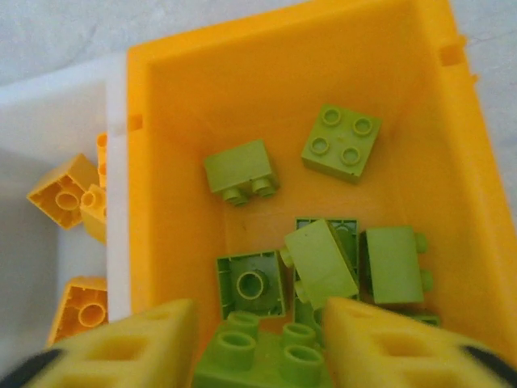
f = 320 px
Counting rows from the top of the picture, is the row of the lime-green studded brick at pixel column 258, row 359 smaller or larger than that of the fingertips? larger
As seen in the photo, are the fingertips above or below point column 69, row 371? above
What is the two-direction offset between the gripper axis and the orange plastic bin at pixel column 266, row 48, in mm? 3 right and 69 up
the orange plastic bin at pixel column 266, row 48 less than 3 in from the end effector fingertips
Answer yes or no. no
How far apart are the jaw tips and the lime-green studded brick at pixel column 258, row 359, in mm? 13
